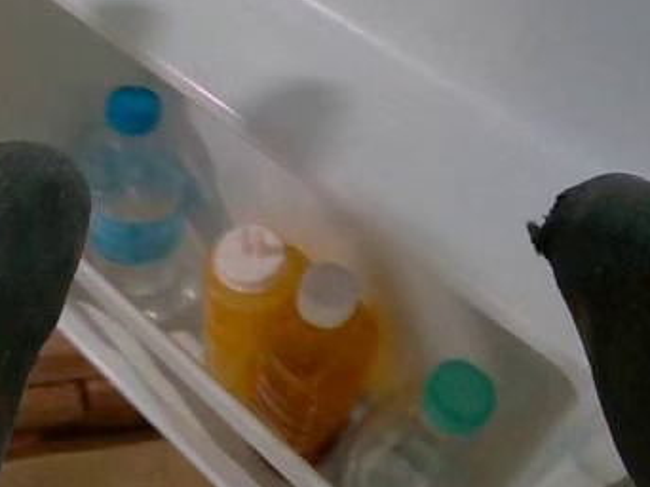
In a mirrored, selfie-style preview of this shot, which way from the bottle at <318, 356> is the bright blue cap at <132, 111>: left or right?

right

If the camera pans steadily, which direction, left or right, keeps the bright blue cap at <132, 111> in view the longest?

left

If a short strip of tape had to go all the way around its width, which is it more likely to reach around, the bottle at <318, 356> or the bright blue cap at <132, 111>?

the bright blue cap

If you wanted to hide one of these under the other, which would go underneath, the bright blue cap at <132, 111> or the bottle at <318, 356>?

the bright blue cap

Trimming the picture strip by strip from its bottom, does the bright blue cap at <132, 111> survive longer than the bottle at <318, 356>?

yes

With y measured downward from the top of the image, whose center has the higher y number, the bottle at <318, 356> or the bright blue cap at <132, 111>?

the bottle

